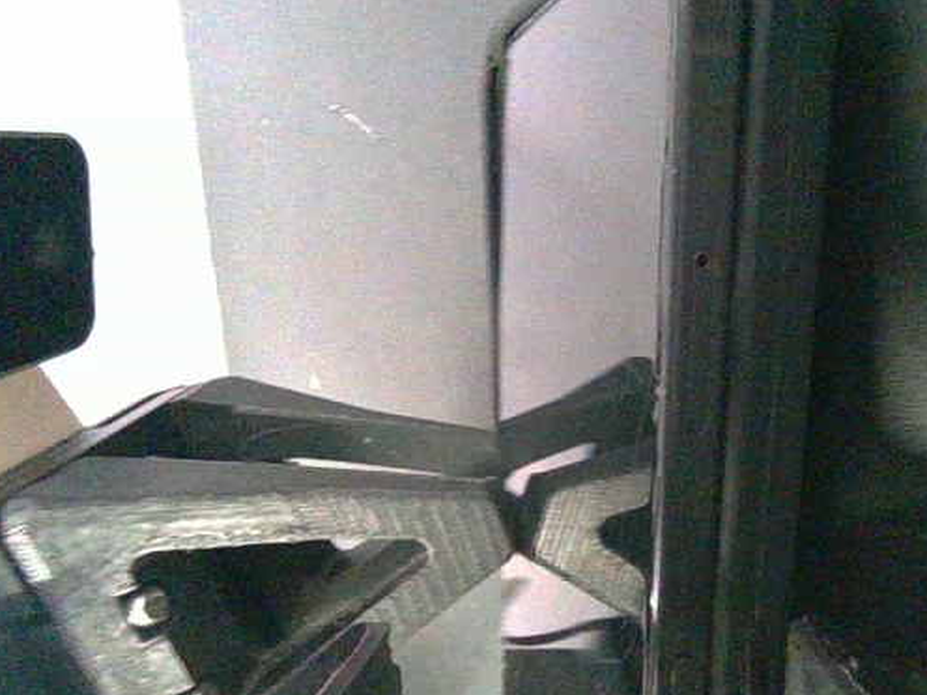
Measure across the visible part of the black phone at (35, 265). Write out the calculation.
True span ≈ 4.3 cm
Edges: (35, 135), (35, 363)
Span in pixels = 363 - 135 = 228 px
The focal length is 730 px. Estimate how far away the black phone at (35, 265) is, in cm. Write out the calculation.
Distance = focal length · true span / span in pixels = 730 · 4.3 / 228 = 13.8 cm
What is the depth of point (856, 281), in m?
0.09
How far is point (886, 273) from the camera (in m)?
0.08
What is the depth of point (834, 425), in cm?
9.4
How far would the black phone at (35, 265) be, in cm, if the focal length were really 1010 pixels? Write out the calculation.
Distance = focal length · true span / span in pixels = 1010 · 4.3 / 228 = 19.0 cm
